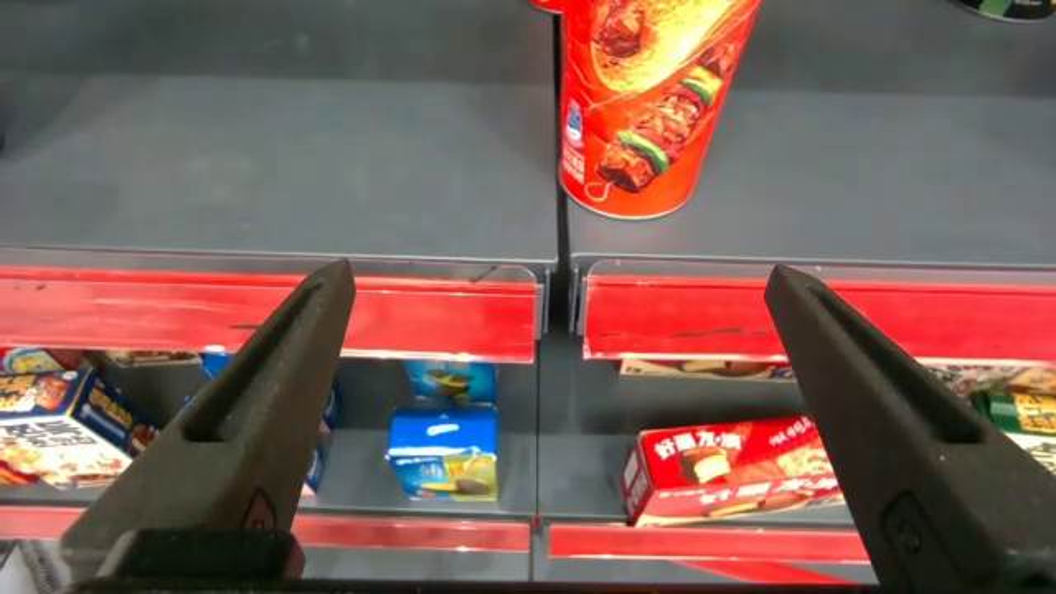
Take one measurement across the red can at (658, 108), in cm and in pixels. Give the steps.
Physical size ≈ 6.2 cm
Endpoints: (561, 106), (719, 110)
Size in the image = √((719 - 561)² + (110 - 106)²) = 158 px
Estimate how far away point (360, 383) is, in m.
0.559
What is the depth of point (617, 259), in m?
0.229
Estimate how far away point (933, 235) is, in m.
0.235
